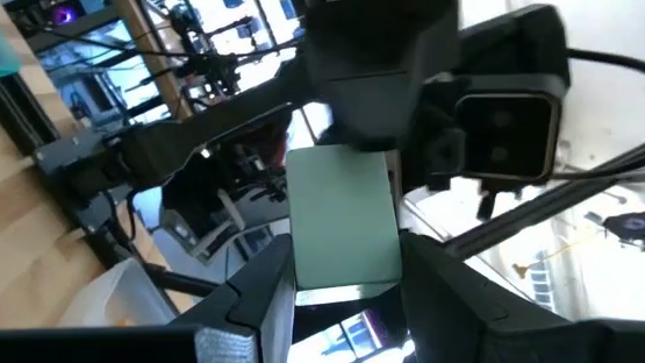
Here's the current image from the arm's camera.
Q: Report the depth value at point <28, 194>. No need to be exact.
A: Looks like 43 centimetres.
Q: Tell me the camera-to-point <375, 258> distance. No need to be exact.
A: Looks like 10 centimetres.
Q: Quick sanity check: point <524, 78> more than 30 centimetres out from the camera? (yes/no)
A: no
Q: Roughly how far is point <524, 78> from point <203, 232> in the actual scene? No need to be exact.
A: Looks like 200 centimetres.
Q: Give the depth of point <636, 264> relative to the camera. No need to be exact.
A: Looks like 292 centimetres.
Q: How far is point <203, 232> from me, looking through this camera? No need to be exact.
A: Somewhere near 202 centimetres.
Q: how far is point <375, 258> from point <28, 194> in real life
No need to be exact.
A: About 49 centimetres apart.
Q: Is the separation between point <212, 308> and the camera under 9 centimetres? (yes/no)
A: yes
